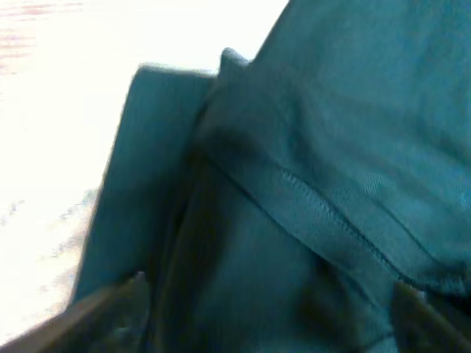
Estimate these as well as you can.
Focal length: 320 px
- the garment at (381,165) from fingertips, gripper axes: 6 centimetres to the right, then 1 centimetre up, then 7 centimetres forward.
